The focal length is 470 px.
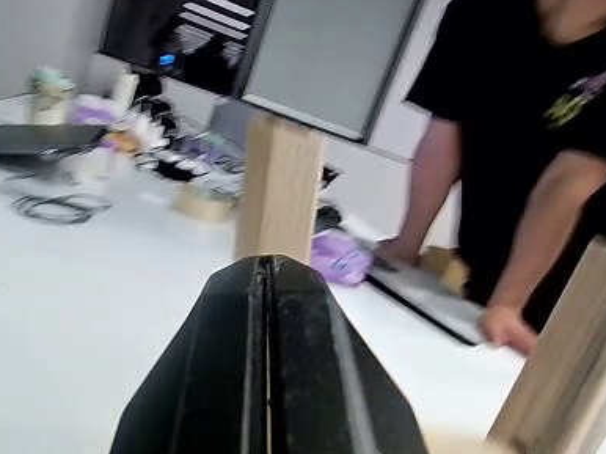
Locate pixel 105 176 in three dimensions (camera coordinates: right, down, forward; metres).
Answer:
(-0.398, -0.102, 0.927)

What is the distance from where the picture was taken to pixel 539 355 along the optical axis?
22.5 centimetres

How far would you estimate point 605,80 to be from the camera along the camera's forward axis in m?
0.88

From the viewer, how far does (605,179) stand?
2.938ft

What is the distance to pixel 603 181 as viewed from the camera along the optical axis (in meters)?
0.90

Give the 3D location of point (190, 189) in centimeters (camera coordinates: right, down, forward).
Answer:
(-22.3, -7.5, 92.6)

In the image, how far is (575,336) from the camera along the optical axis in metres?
0.22

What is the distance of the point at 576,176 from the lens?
894mm

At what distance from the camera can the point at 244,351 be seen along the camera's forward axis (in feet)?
0.21

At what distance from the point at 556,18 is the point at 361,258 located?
550mm

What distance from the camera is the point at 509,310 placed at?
2.851 ft

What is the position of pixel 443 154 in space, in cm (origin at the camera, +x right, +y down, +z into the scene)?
(30.2, -15.7, 108.4)

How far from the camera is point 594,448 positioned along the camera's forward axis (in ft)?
0.68

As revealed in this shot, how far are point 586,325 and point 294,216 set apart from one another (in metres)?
0.15

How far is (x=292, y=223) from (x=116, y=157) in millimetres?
1132
